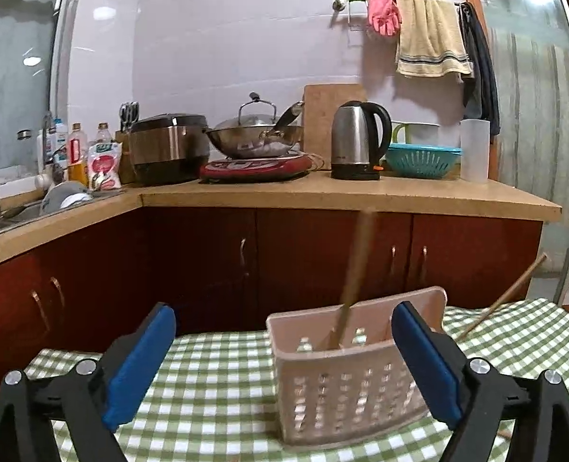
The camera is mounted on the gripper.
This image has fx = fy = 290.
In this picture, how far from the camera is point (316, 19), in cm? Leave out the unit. 99.5
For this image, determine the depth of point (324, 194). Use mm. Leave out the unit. 627
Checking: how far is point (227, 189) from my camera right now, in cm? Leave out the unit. 72.0
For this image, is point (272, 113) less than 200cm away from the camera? yes
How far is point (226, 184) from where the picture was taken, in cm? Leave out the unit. 82.6
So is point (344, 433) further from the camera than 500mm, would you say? no
